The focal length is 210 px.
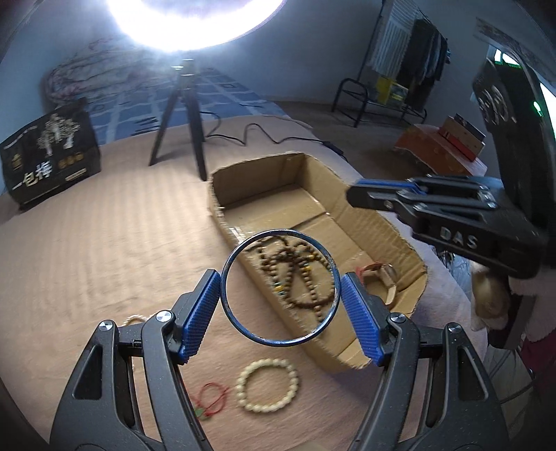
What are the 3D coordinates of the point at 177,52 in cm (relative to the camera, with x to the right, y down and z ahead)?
(-46.0, -75.5, 66.7)

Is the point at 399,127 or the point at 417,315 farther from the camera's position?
the point at 399,127

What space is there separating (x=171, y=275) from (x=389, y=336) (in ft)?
0.73

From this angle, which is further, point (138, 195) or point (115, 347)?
point (138, 195)

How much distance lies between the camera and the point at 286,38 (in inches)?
48.72

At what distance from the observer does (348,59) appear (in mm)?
1581

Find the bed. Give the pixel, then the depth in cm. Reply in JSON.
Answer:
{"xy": [104, 235], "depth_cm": 22.0}

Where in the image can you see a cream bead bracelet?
[268,385]

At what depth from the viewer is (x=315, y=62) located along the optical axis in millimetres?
1509

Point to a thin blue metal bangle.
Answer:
(229, 263)

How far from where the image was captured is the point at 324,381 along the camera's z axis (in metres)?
0.17

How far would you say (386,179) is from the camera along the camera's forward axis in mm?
1117

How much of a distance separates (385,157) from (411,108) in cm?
151.0

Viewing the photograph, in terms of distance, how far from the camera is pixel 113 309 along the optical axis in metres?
0.17

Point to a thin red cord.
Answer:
[212, 399]

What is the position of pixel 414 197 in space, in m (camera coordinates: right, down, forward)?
(0.079, -0.013, 0.106)

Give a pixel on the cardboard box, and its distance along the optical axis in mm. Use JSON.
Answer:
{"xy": [379, 222], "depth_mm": 260}

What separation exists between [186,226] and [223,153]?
188 millimetres

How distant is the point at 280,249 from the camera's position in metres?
0.25

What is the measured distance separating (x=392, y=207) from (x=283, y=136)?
41.8 centimetres

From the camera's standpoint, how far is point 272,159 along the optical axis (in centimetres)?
29.2

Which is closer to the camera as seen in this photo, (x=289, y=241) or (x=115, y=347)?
(x=115, y=347)
